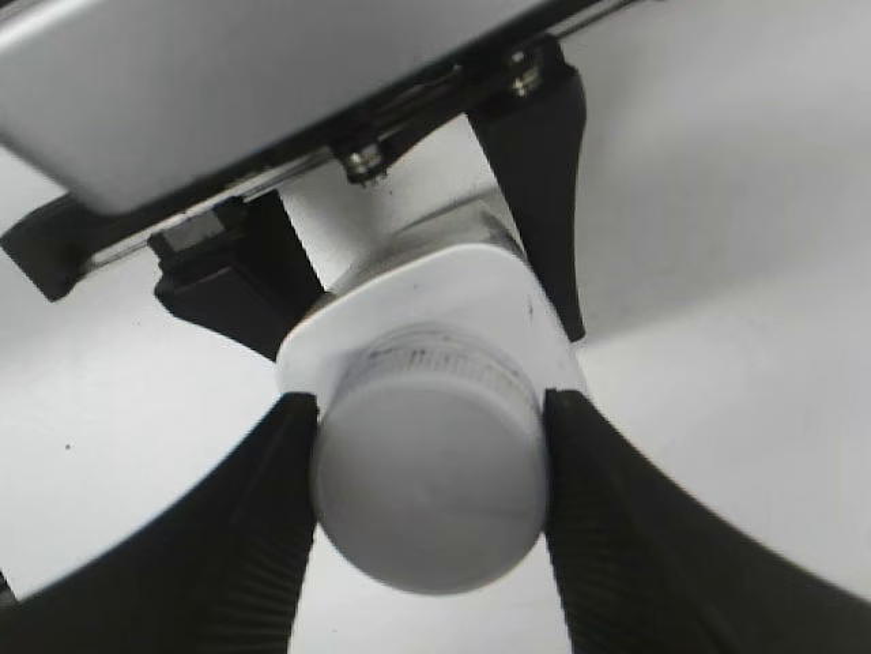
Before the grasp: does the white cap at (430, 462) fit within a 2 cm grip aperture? no
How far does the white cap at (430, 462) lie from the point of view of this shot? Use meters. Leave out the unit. 0.099
